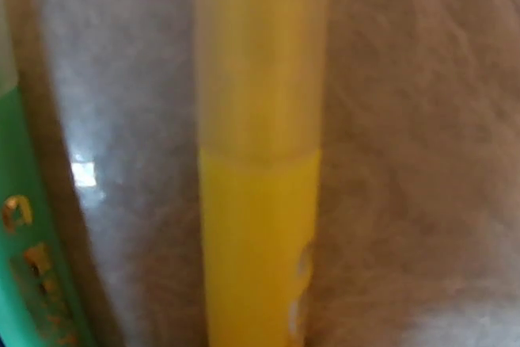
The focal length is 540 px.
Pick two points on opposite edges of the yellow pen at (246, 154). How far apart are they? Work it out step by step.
True span ≈ 1.5 cm
Edge pixels: (199, 154), (320, 154)
Apparent span = 320 − 199 = 121 px
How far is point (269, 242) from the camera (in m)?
0.065
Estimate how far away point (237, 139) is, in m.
0.060
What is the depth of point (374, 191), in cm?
7.5
